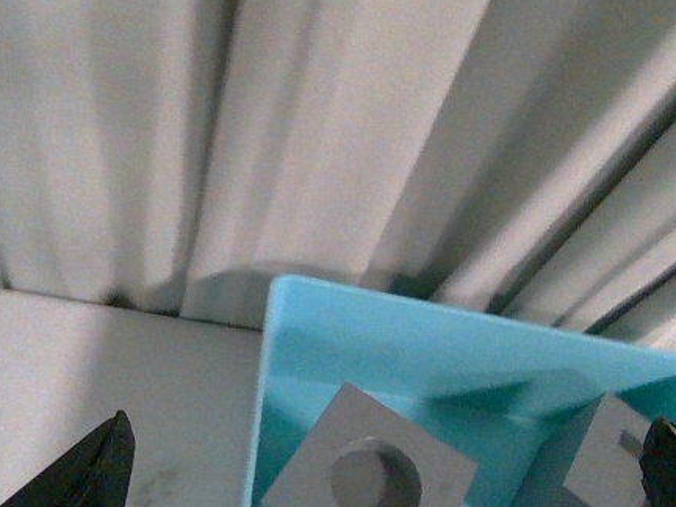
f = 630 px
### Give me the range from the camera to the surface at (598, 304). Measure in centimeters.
42.1 centimeters

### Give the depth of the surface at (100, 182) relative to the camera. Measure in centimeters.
34.3 centimeters

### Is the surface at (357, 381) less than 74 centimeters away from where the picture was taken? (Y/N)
Y

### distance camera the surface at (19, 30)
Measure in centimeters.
26.2 centimeters

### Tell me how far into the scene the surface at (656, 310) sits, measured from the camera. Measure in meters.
0.434 meters

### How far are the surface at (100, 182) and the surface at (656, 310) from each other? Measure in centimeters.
37.1 centimeters

